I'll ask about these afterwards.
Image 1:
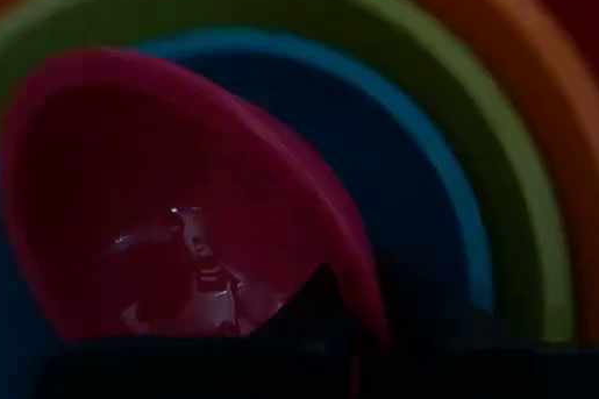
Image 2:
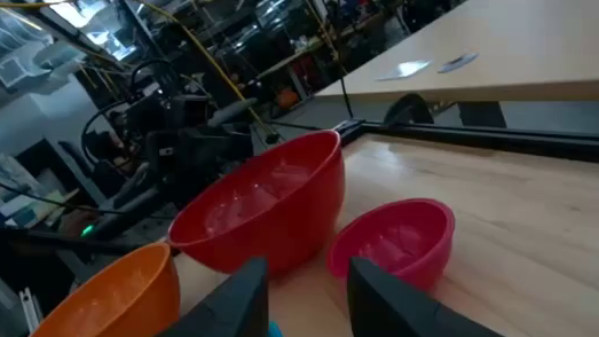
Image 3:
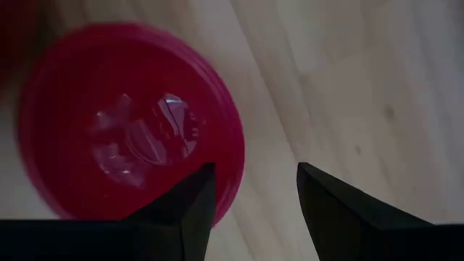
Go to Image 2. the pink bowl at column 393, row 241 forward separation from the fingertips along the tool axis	22.6 cm
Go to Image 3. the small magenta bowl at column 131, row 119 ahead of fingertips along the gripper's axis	5.0 cm
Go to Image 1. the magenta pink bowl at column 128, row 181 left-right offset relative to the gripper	7.4 cm left
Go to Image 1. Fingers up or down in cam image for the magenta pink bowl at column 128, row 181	up
